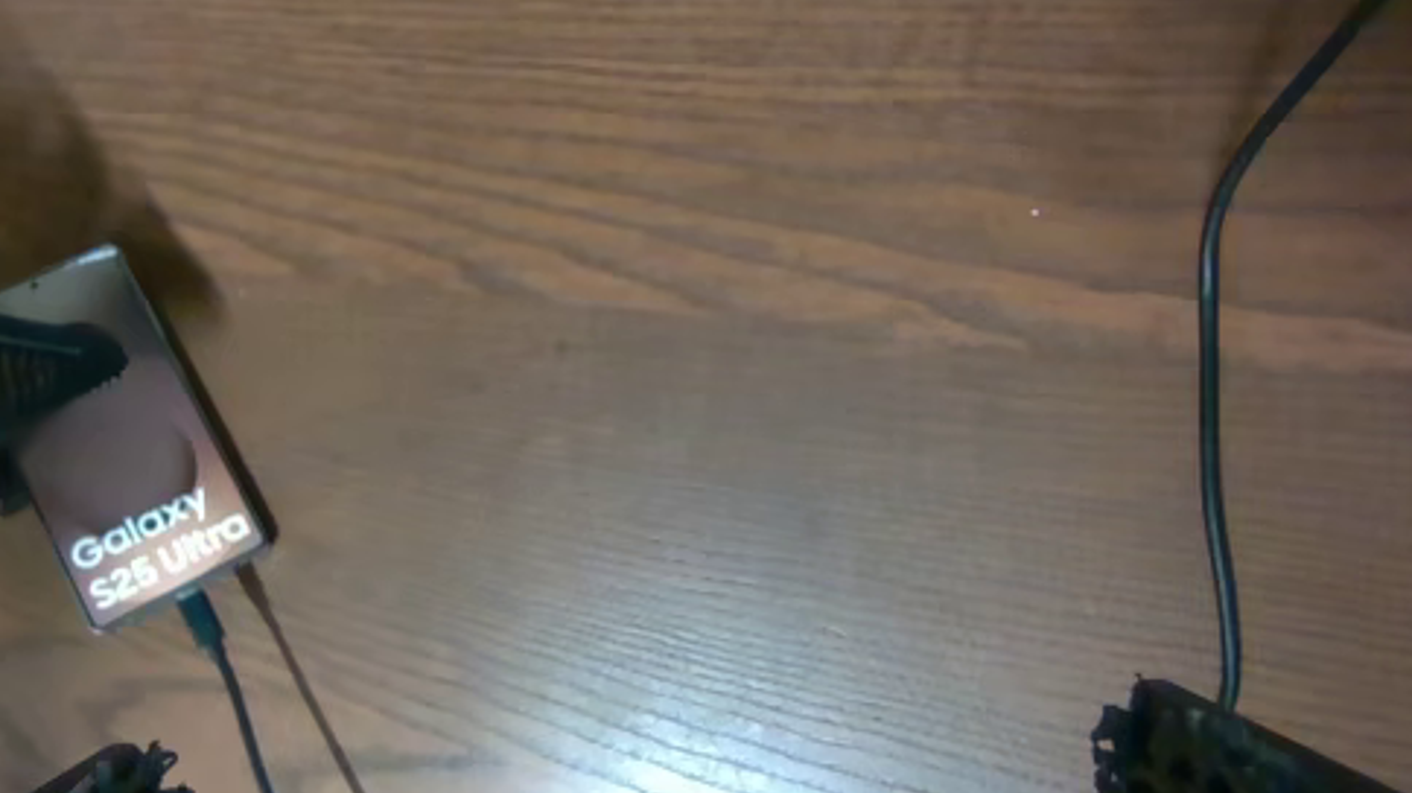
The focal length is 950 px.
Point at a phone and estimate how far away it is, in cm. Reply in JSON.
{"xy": [141, 494], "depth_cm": 40.0}
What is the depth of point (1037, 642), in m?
0.301
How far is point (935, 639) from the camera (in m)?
0.312
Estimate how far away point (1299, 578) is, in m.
0.277
